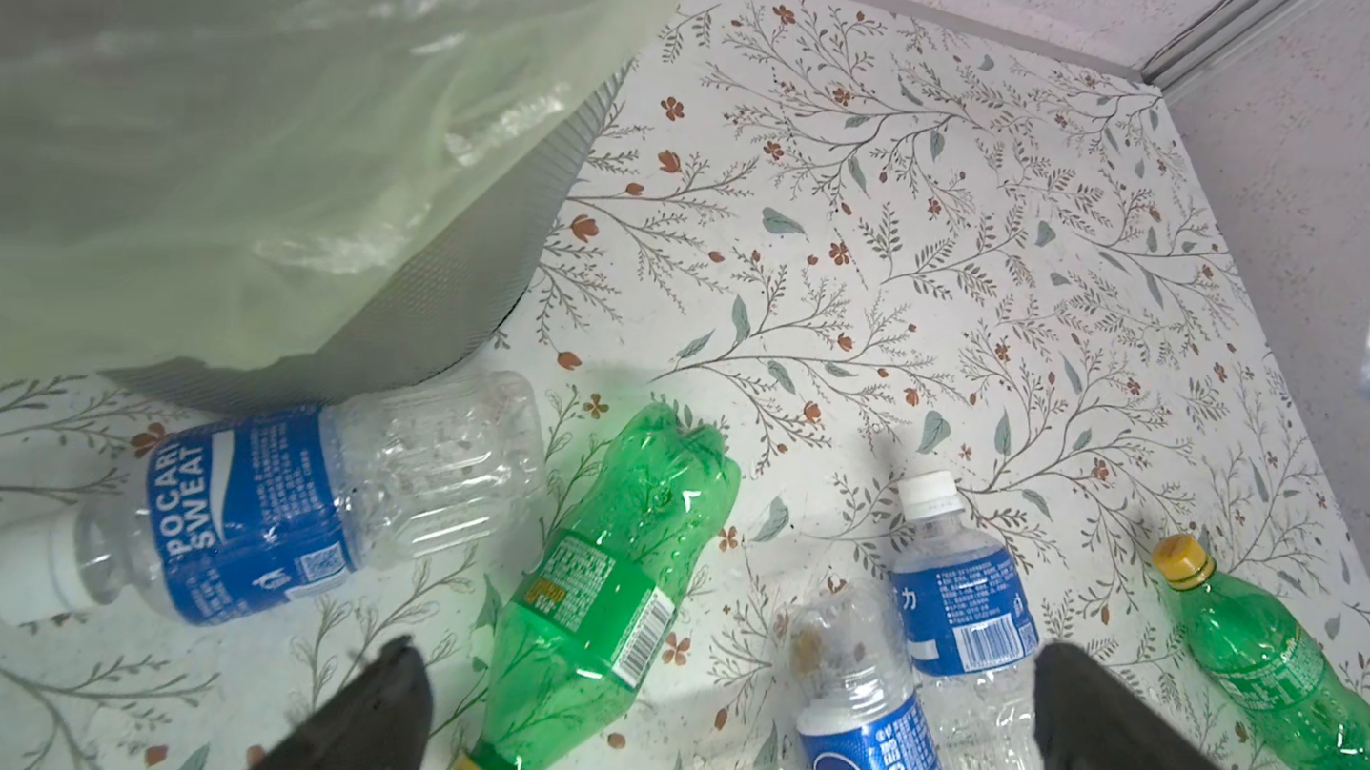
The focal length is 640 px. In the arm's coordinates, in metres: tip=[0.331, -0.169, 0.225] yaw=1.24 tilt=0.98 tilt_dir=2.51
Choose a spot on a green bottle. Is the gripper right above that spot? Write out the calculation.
Green bottle: pixel (587, 617)
Where the gripper would land: (570, 658)
Error right in the image: about 0.005 m
Error up in the image: about 0.013 m
Image right, in the arm's axes = (cos(yaw), sin(yaw)) = (cos(1.24), sin(1.24)) = (0.325, 0.946)
Image up, in the arm's axes = (-sin(yaw), cos(yaw)) = (-0.946, 0.325)
Move = error right * image right + error up * image up = 0.005 * (0.325, 0.946) + 0.013 * (-0.946, 0.325) = (-0.011, 0.009) m
Target = tip + move = (0.331, -0.169) + (-0.011, 0.009) = (0.320, -0.160) m
Length of the move = sqrt((-0.011)^2 + 0.009^2) = 0.014 m
Lined up (within 0.02 m)? 0.014 < 0.02, so yes
